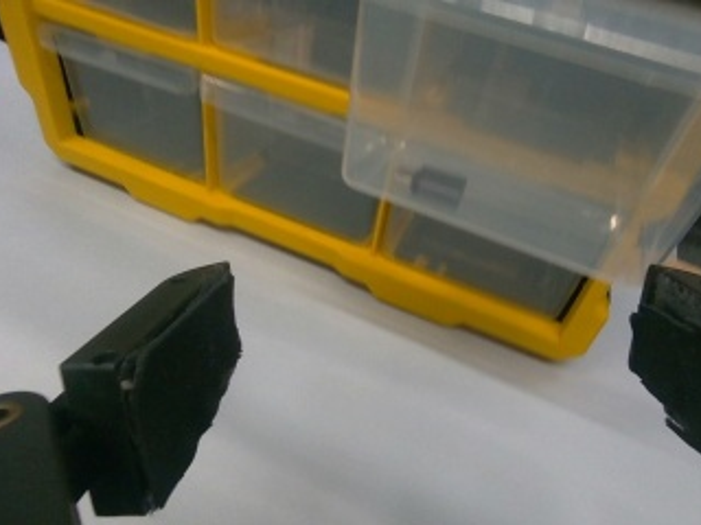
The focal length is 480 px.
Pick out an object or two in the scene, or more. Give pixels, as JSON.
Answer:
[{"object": "clear drawer", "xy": [566, 141]}]

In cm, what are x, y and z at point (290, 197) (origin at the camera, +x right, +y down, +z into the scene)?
(-3.7, -4.1, 30.6)

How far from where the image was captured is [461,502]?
0.211 metres

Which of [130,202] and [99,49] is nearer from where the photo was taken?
[99,49]

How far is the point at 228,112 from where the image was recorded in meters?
0.287

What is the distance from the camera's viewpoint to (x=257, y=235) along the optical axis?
1.104ft

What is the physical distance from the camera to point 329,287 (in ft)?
1.007

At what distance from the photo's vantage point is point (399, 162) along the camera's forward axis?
165 millimetres

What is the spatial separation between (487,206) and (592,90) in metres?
0.049

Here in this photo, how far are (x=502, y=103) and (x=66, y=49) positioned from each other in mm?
287

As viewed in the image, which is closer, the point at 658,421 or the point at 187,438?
the point at 187,438

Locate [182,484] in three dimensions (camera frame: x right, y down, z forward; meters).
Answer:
(-0.070, 0.094, 0.205)

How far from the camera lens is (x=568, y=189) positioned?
5.74 inches

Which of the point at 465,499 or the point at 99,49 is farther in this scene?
the point at 99,49

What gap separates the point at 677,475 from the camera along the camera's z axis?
23.1 centimetres

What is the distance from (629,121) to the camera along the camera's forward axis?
0.127m

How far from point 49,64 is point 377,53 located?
27.7 cm

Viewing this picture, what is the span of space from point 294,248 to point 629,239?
0.690 ft
